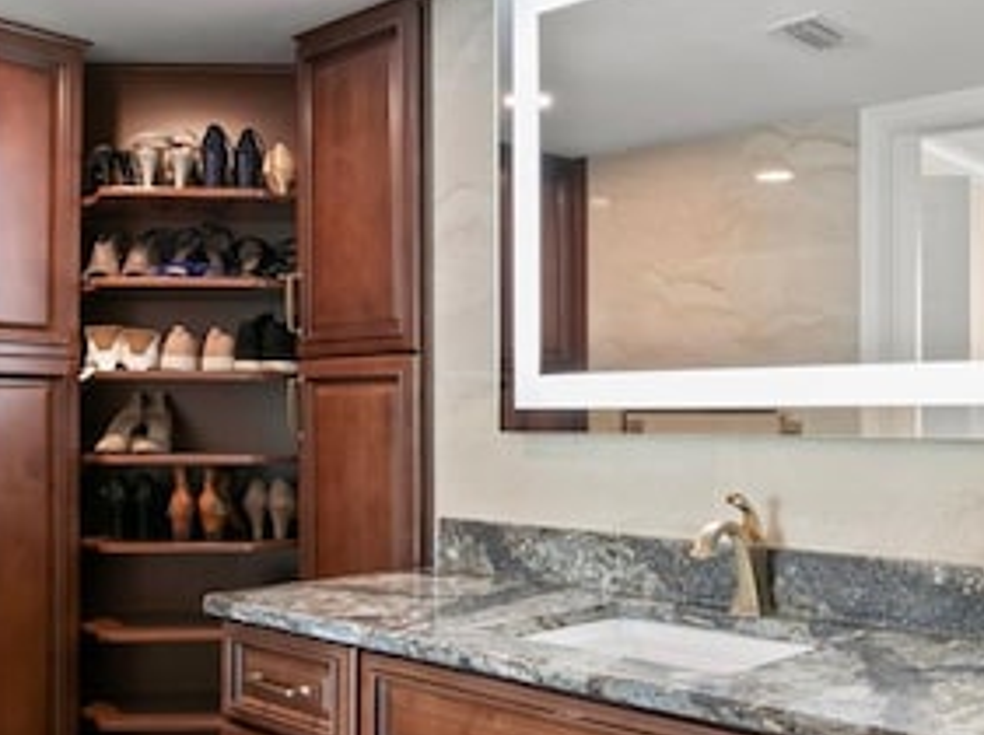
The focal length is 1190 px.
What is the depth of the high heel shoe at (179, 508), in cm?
316.0
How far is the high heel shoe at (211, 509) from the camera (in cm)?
317.0
